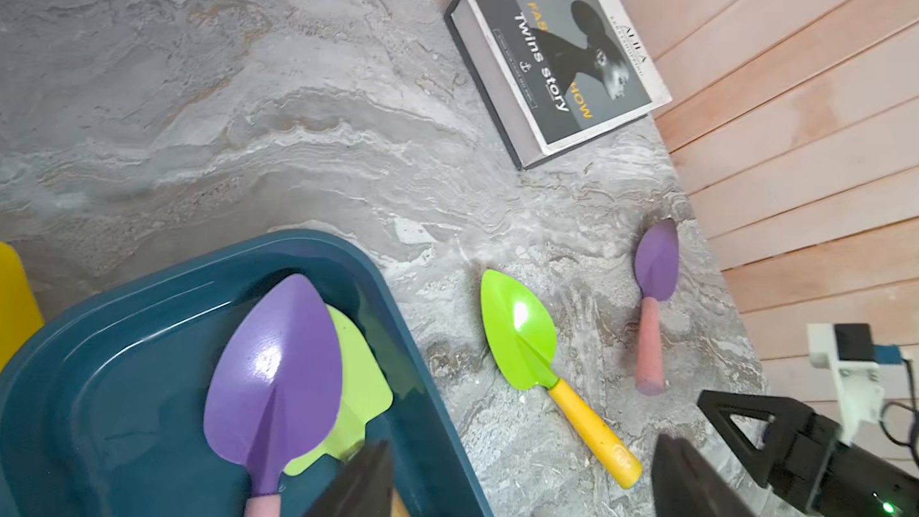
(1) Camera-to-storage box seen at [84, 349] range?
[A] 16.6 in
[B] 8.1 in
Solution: B
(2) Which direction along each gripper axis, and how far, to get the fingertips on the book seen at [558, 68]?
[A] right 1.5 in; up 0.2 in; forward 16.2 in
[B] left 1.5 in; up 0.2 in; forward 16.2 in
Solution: A
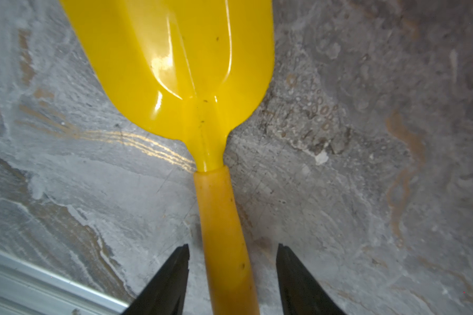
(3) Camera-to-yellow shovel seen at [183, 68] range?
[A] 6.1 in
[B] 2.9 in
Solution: B
